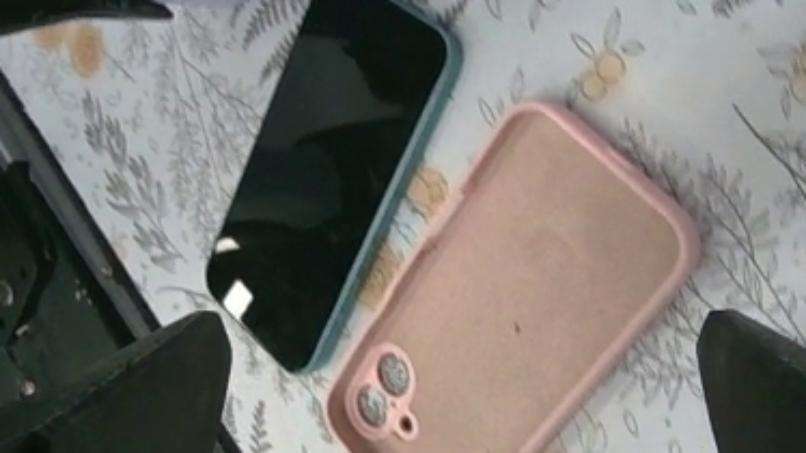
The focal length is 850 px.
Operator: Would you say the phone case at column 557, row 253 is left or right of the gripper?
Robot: right
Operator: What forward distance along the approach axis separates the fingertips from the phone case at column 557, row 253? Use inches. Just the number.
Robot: 3.3
